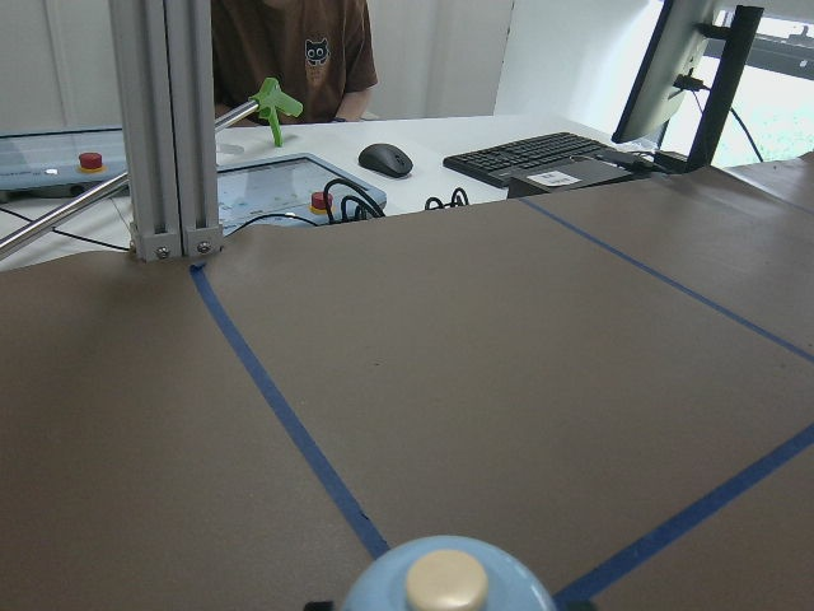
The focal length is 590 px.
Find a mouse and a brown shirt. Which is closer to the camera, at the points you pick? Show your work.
Mouse: pixel (386, 159), depth: about 101.9 cm
Brown shirt: pixel (290, 56), depth: about 137.7 cm
Compare the depths: 101.9 < 137.7
Answer: mouse
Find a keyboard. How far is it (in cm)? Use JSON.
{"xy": [528, 157], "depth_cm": 115.1}
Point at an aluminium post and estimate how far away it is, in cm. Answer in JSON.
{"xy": [167, 127], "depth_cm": 43.1}
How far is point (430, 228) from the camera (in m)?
0.604
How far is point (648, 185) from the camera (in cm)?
81.8
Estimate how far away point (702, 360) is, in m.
0.452
